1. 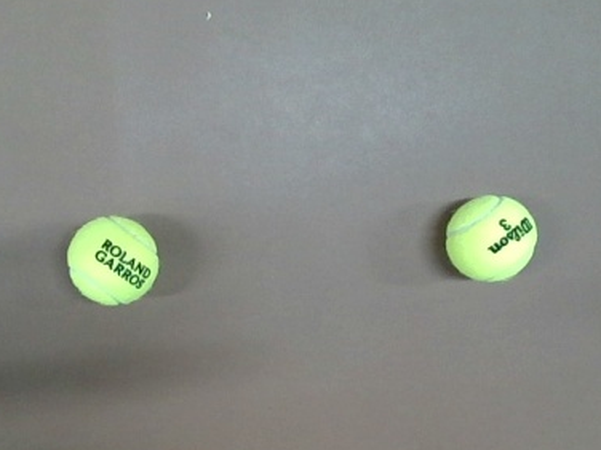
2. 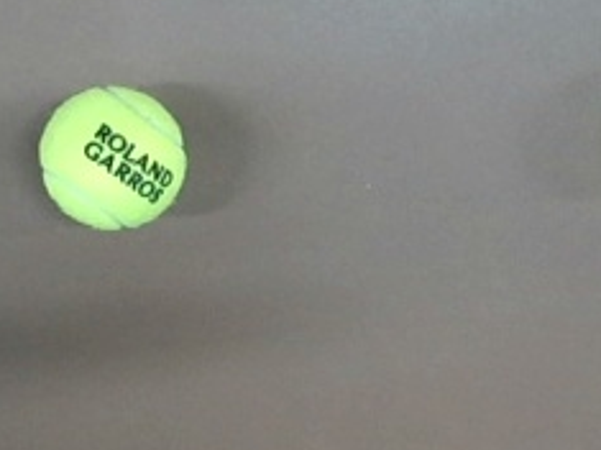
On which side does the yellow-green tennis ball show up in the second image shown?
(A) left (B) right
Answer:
(A)
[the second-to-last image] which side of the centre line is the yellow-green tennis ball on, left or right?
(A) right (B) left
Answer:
(A)
